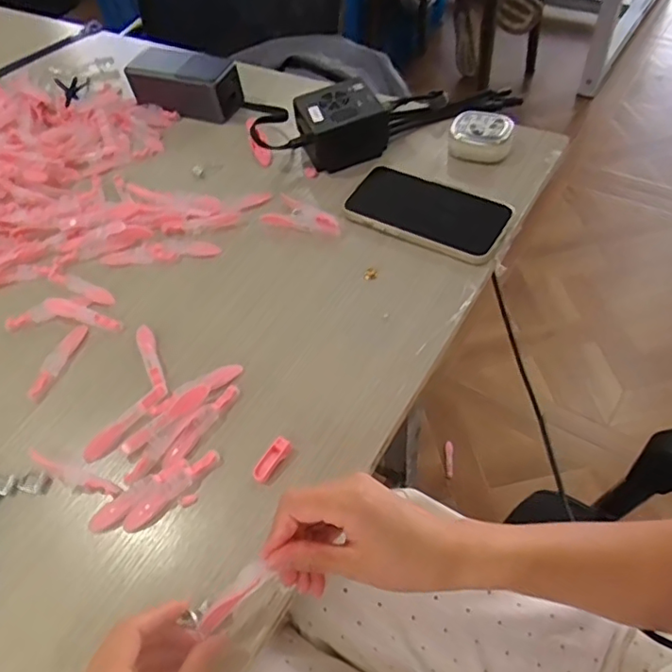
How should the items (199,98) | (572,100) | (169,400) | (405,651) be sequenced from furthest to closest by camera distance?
(572,100) > (199,98) > (169,400) > (405,651)

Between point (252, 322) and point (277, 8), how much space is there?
5.561 feet

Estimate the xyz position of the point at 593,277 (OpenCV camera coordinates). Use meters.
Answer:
(0.629, -0.143, 1.407)

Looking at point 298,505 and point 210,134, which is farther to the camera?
point 210,134

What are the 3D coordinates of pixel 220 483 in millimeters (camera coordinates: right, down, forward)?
(-83, 105, 395)

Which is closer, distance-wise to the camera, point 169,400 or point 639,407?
point 169,400

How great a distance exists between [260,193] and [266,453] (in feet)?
0.975

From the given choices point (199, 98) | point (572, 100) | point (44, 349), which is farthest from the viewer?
point (572, 100)

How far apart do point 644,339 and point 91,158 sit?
1.180 meters

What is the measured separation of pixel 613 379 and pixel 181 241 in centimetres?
103.7

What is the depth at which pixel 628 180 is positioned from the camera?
1653mm

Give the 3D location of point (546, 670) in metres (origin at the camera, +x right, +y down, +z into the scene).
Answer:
(0.155, 0.246, 0.405)

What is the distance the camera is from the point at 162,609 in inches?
12.22

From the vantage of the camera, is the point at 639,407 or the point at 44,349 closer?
the point at 44,349

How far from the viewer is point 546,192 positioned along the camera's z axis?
156.9cm

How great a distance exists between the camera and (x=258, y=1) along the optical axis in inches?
72.79

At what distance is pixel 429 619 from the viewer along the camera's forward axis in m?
0.392

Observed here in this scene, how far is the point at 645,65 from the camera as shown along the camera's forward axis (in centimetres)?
213.9

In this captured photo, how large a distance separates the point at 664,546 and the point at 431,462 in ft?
2.677

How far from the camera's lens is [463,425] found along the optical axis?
120.1 centimetres

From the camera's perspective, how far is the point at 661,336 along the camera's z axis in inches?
50.71

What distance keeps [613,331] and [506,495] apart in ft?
1.548

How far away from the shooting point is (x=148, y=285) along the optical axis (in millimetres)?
514
